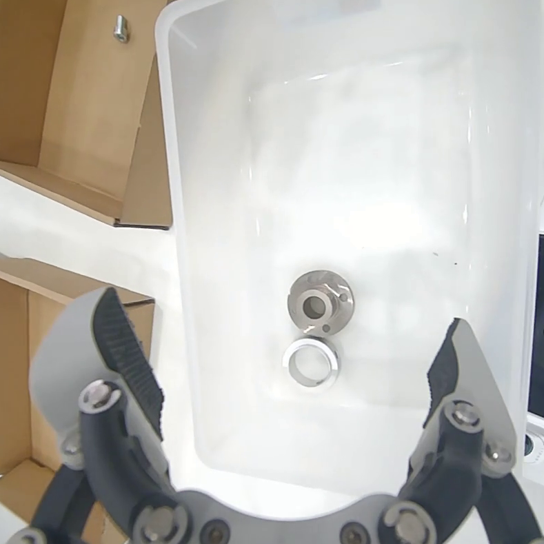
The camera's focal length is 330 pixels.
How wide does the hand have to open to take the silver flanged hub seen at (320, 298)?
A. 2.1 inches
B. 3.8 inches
A
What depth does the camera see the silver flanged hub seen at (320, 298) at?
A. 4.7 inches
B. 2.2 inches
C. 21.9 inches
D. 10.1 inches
D
